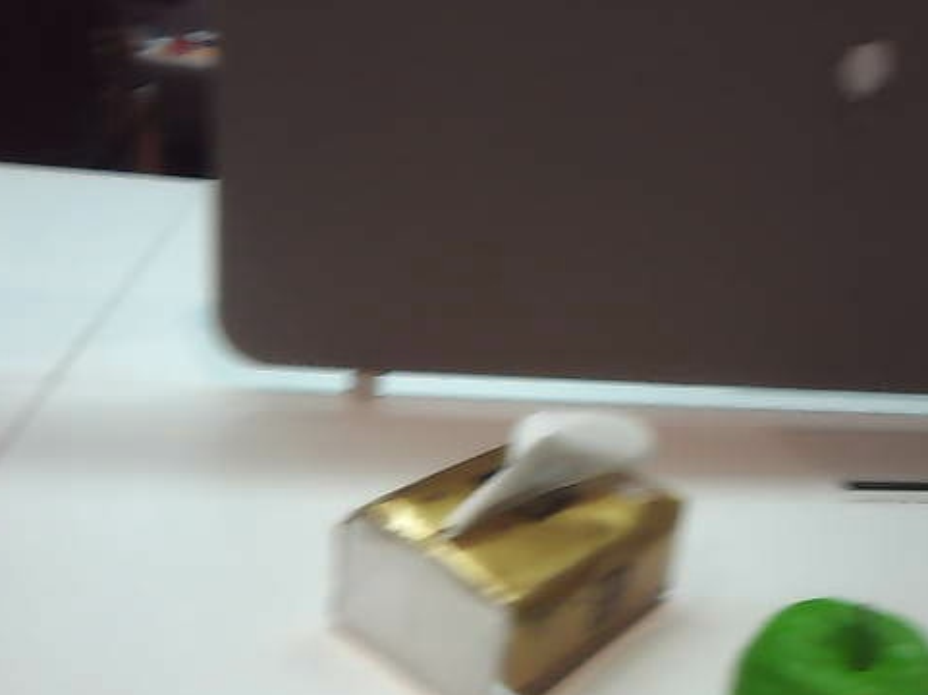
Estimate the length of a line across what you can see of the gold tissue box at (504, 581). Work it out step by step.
Real size ≈ 14.7 cm
Edge pixels: (340, 549), (646, 610)
Size in the image = √((646 − 340)² + (610 − 549)²) = 312 px
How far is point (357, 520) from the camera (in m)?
0.370
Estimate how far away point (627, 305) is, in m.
0.630
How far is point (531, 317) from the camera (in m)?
0.618
